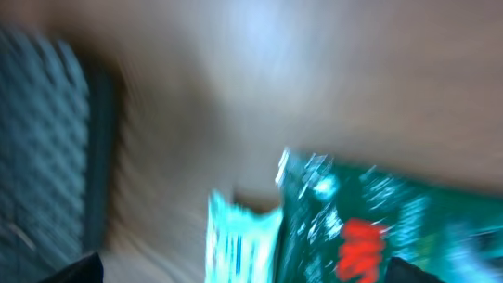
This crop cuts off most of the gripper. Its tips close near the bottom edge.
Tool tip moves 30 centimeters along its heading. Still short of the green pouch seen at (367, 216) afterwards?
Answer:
no
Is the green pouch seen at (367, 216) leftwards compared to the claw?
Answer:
no
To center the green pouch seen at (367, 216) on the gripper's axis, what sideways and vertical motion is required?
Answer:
9.6 centimeters right, 6.6 centimeters down
